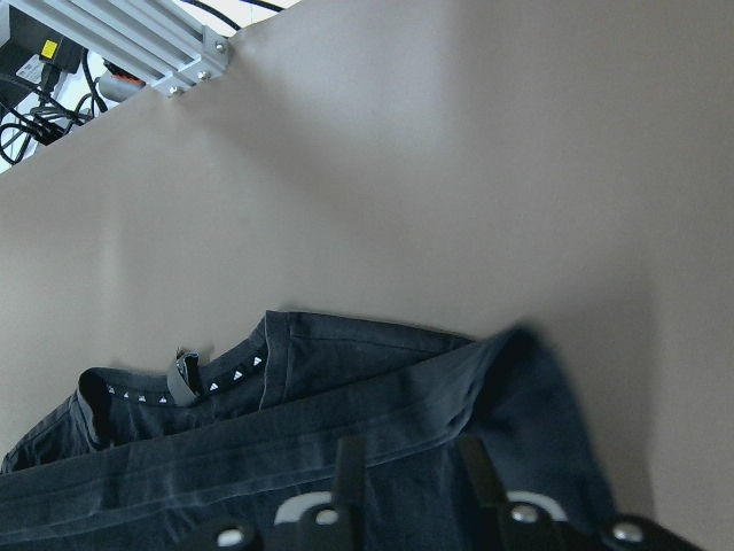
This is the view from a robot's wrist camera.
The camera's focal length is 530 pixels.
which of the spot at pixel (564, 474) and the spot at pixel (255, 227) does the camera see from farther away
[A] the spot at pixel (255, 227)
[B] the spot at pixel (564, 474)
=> A
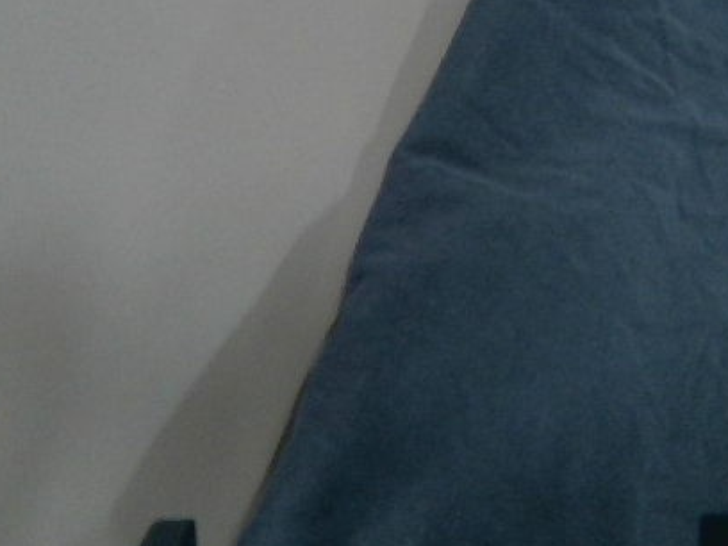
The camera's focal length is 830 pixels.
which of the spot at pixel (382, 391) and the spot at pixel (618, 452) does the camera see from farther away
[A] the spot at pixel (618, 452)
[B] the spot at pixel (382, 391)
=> A
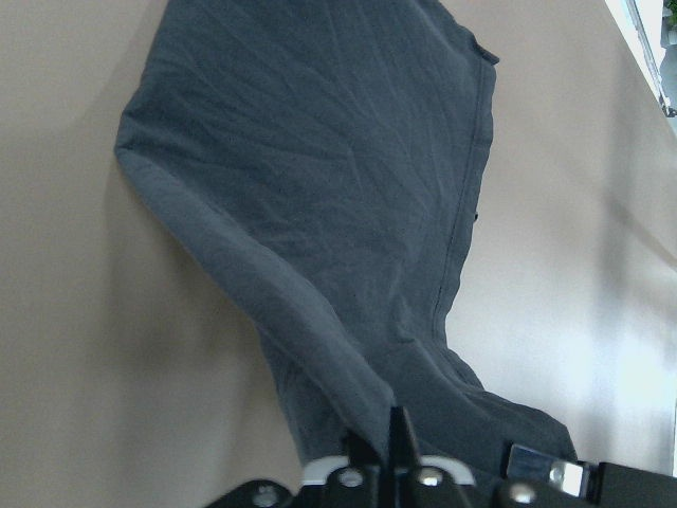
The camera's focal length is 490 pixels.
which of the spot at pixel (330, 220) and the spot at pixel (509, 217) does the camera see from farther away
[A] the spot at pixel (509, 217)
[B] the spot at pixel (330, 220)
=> A
